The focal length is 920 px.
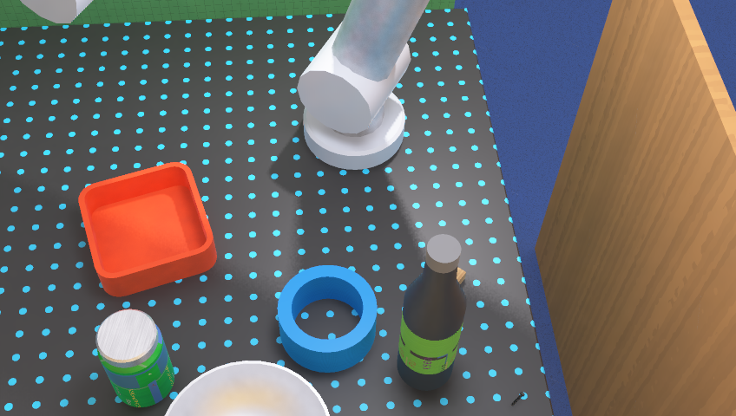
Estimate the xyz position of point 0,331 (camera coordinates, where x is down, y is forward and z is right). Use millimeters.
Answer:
(135, 999, -400)

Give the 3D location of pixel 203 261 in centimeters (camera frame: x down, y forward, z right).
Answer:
(6.0, 103.1, -18.5)

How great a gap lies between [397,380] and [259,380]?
14.6 cm

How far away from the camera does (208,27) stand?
127.9 cm

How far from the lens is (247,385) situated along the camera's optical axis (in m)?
0.941

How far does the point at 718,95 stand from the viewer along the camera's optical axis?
3.399 feet

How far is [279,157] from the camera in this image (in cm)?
114.8

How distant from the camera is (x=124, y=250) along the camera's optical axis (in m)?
1.060

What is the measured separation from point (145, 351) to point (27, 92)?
1.630 feet

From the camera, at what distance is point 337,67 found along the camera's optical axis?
3.367ft

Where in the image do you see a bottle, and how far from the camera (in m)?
(432, 318), 0.850 m

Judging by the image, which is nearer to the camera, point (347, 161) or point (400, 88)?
point (347, 161)

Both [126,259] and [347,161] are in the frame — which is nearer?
[126,259]

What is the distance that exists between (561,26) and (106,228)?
4.934 ft

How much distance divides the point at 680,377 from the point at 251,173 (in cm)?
60.2

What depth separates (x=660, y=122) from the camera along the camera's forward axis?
118.9 cm

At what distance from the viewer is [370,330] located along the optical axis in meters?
0.957

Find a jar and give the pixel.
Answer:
(134,358)

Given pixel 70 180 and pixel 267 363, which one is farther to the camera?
pixel 70 180

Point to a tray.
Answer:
(147, 229)
